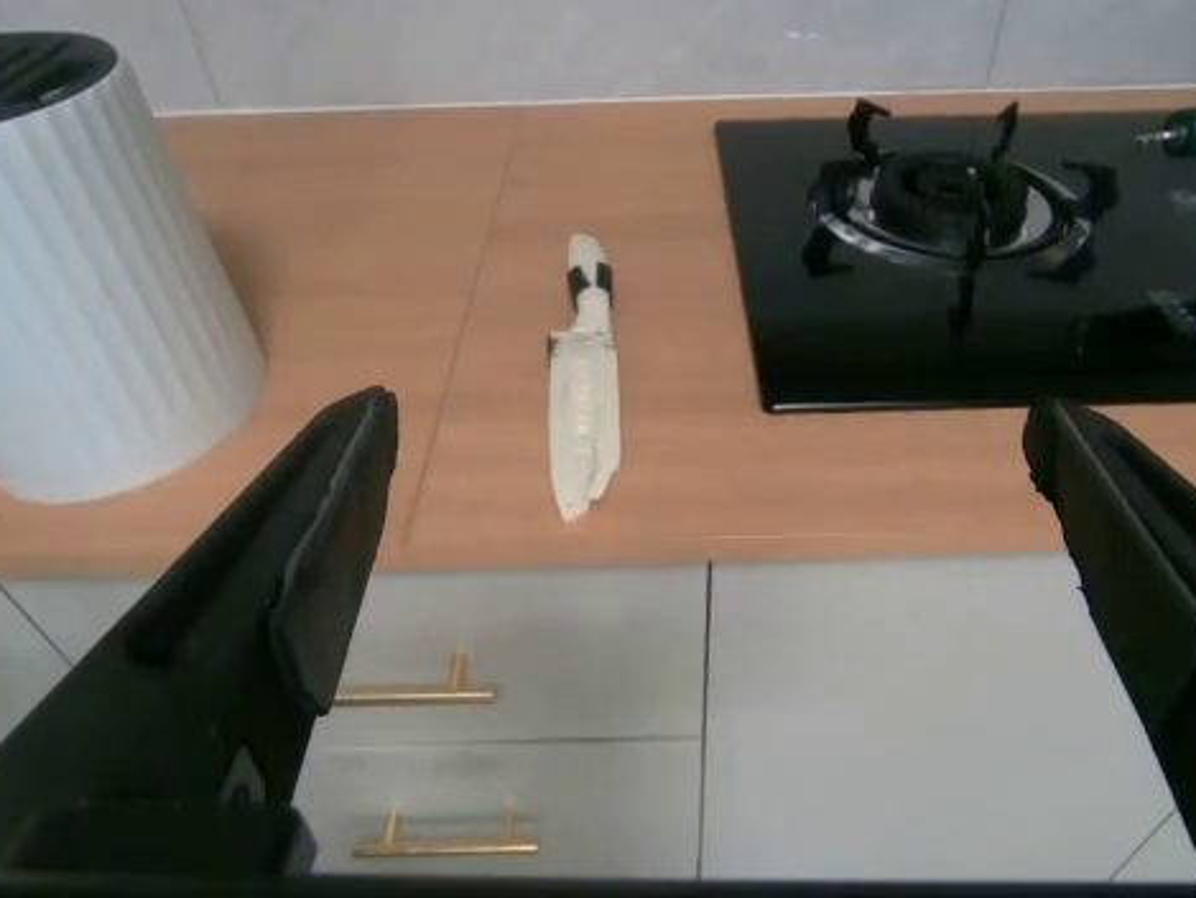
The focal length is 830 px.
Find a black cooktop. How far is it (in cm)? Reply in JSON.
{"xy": [1082, 320], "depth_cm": 52.8}
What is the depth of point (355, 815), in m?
0.690
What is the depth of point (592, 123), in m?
0.717
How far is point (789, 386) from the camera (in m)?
0.493
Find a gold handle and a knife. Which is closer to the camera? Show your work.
Gold handle: pixel (452, 848), depth ≈ 66.0 cm
Knife: pixel (585, 386), depth ≈ 47.6 cm
Compare the depths: 47.6 < 66.0
Answer: knife
